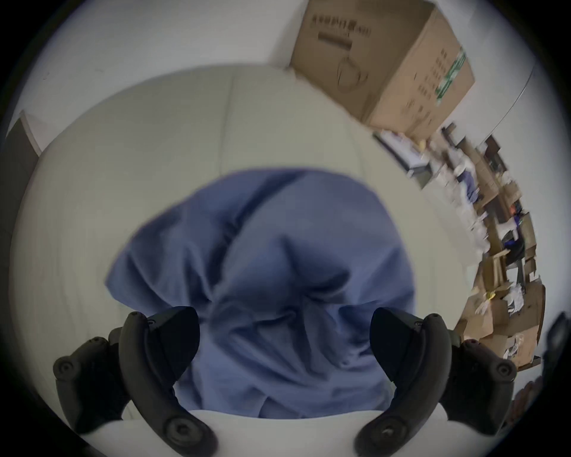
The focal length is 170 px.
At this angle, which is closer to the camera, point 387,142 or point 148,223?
point 148,223

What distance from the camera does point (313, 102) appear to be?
0.398 meters

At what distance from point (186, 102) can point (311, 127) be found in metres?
0.311

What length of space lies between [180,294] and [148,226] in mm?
96

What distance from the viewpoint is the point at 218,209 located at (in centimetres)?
17.5

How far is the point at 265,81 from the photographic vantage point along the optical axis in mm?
411

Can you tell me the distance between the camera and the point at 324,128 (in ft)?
1.115

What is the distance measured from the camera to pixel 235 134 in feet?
0.856

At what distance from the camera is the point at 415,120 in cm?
42.3

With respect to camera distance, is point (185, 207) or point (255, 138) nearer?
point (185, 207)

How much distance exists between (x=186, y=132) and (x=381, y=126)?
1.799ft

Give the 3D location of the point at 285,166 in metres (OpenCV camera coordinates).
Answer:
(-0.001, -0.100, 0.255)

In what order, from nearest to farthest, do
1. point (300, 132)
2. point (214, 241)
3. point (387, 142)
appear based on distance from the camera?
point (214, 241) → point (300, 132) → point (387, 142)

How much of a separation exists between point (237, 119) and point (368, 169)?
0.287m

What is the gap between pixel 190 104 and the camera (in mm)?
283

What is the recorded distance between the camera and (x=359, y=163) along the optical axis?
316 millimetres

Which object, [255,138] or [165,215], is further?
[255,138]

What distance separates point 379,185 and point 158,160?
40.5 centimetres

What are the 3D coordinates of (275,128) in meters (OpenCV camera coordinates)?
(-0.020, -0.196, 0.293)

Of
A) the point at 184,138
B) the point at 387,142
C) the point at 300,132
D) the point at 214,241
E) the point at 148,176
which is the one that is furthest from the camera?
the point at 387,142

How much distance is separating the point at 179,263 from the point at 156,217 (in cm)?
8.4

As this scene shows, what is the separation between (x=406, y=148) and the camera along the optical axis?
1.413 feet

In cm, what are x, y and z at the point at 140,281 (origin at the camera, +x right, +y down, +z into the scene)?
(-15.2, 5.4, 12.8)
